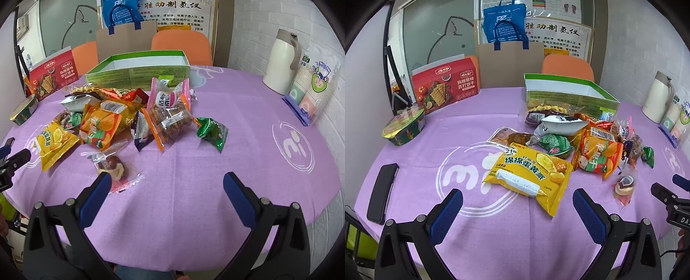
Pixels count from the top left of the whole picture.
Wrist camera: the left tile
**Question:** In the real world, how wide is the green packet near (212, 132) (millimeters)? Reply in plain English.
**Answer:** About 55 mm across.

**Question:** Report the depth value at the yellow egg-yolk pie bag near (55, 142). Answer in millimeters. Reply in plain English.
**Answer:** The camera is 176 mm from the yellow egg-yolk pie bag near (55, 142).

